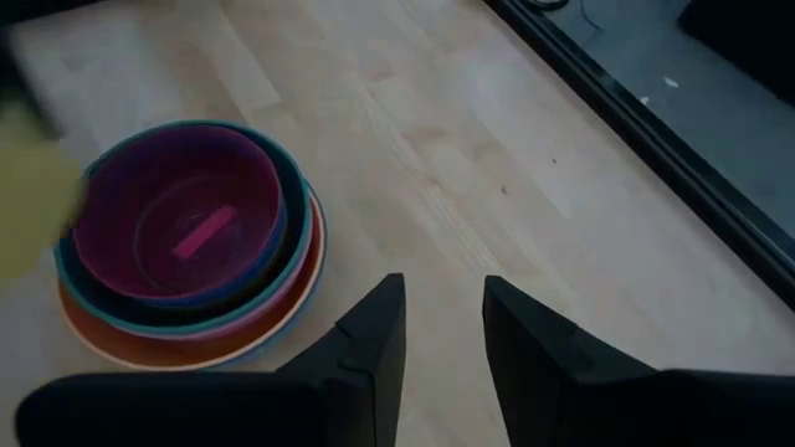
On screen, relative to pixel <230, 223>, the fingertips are lower.
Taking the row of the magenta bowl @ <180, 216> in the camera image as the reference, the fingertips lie below it.
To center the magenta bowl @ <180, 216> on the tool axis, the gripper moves 167 mm left and 39 mm down.
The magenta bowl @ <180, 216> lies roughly 243 mm from the fingertips.
